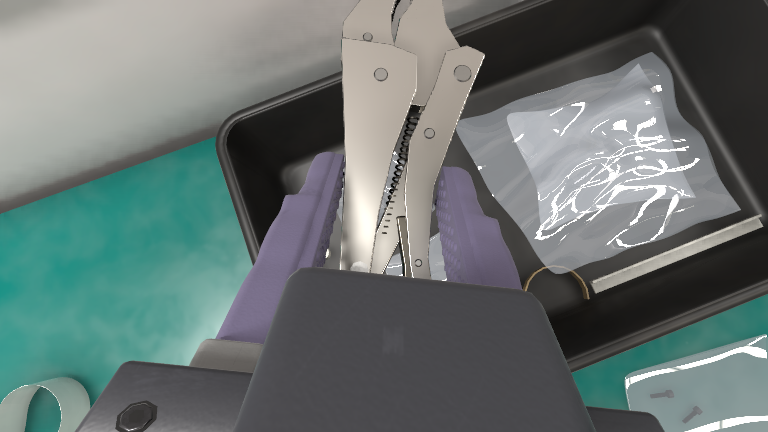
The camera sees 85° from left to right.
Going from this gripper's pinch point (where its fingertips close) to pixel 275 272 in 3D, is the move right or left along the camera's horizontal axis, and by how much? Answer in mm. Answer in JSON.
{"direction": "left", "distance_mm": 28}

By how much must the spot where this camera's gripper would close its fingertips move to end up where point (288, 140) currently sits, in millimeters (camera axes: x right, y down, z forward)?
(-77, -44, 157)

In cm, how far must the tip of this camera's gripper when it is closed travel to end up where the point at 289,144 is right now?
18.4

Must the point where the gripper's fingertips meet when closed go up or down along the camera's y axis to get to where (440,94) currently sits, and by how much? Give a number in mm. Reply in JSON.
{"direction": "up", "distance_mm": 33}

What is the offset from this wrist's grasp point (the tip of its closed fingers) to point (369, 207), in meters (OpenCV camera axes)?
(-0.008, 0.012, -0.009)

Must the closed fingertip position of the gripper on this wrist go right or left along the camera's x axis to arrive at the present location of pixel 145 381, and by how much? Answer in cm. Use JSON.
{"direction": "left", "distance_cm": 3.6}

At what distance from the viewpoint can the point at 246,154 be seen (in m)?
0.305

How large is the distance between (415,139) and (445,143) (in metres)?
0.012

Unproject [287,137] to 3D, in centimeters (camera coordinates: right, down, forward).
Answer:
(-7.4, -6.0, 32.1)

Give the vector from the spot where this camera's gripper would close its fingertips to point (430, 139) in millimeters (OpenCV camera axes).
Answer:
(15, -15, -5)

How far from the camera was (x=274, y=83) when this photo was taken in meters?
0.345

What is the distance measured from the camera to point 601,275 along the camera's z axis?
1.071ft

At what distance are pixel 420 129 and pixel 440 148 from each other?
11mm

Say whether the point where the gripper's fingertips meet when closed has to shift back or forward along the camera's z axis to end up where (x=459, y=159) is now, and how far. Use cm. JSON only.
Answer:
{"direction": "forward", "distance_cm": 18.1}

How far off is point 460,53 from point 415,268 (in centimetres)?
8.7

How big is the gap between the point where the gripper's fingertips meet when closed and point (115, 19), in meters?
0.190

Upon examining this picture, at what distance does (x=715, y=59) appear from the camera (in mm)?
323

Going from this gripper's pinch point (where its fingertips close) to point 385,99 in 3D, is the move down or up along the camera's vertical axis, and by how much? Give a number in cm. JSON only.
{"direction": "up", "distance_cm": 3.0}

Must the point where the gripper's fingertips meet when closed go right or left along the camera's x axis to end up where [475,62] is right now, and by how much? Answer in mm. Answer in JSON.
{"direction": "right", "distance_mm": 34}

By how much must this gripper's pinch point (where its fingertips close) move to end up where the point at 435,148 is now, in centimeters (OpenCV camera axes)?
(1.7, -1.1, -0.5)
